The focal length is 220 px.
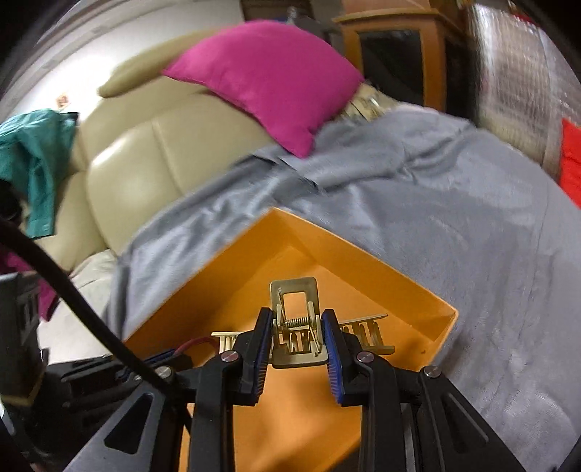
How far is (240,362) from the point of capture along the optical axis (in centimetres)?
7.4

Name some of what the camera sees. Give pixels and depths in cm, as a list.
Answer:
- magenta cushion (268,79): 31.9 cm
- grey blanket (417,203): 29.6 cm
- cream sofa (145,152): 35.3 cm

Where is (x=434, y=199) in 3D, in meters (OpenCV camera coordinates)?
(0.229, -0.091, 0.304)

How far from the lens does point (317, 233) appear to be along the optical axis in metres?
0.198

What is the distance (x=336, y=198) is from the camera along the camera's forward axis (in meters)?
0.342

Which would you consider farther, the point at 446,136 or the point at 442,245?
the point at 446,136

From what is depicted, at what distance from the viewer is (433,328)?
138 mm

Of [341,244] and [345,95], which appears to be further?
[345,95]

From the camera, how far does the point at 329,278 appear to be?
223 mm

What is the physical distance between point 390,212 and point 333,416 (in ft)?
0.846

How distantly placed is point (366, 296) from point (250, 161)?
0.344 meters

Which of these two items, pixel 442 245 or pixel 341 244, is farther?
pixel 442 245

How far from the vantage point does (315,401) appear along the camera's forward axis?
14.9cm

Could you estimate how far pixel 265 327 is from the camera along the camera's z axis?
0.323ft

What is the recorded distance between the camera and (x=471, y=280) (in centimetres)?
18.6

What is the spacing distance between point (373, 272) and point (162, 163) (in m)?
0.430

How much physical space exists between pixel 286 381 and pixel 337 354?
114 mm

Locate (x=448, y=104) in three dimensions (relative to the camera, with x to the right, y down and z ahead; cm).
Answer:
(53.1, -52.1, 49.0)
